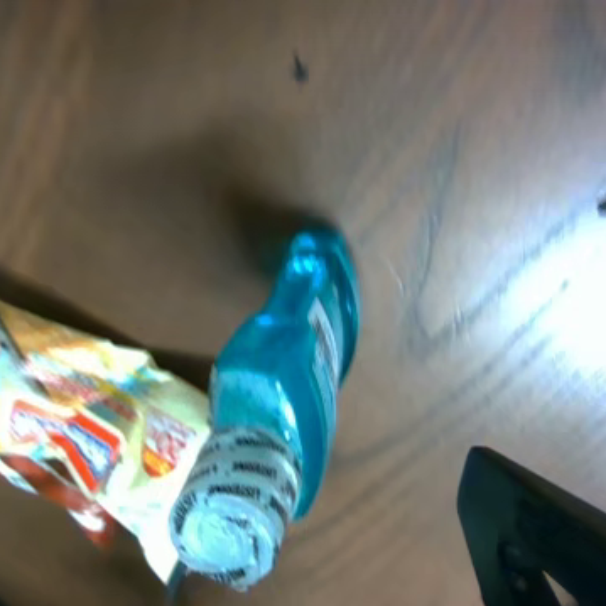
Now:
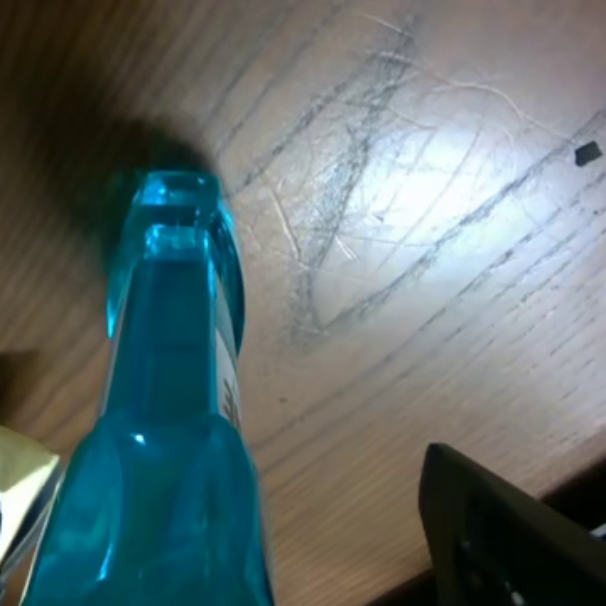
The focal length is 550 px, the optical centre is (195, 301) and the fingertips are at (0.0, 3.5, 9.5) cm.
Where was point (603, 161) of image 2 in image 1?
out of view
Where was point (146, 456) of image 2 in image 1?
[271, 326]
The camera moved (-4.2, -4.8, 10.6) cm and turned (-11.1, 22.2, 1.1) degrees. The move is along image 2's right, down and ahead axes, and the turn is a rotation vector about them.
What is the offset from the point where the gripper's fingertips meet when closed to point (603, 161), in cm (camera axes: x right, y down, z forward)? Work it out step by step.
Match in image 1: out of view, so can't triangulate
Estimated depth ≈ 16.4 cm
Right of the camera = (x − centre x) × depth ÷ focal length = (603 − 195) × 16.4 ÷ 550 = 12.2 cm
Down from the camera = (y − centre y) × depth ÷ focal length = (161 − 301) × 16.4 ÷ 550 = -4.2 cm
Offset = (right, down, depth) − fingertips = (12.2, -4.2, 16.4) − (0.0, 3.5, 9.5) = (12.2, -7.7, 6.9) cm
Between the fingers? no
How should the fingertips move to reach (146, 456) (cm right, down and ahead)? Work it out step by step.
Match in image 1: (271, 326)
Lens distortion: small
Without the rotation = (271, 326) rotated by (11.1, -22.2, -1.1) degrees = (53, 217)
Disparity in y = 217 − 456 = -239 px
Pixels from centre = 217 − 301 = -84 px
Depth = (focal length × move down − pixels from centre × move ahead) ÷ disparity = (550 × (-4.8) − (-84) × 10.6) ÷ (-239) = (-2640 − (-890.4)) ÷ (-239) = -1749.6 ÷ (-239) = 7.3 cm
Right of the camera = (x − centre x) × depth ÷ focal length = (146 − 195) × 7.3 ÷ 550 = -0.7 cm
Down from the camera = (y − centre y) × depth ÷ focal length = (456 − 301) × 7.3 ÷ 550 = 2.1 cm
Offset = (right, down, depth) − fingertips = (-0.7, 2.1, 7.3) − (0.0, 3.5, 9.5) = (-0.7, -1.4, -2.2) cm
Between the fingers? no
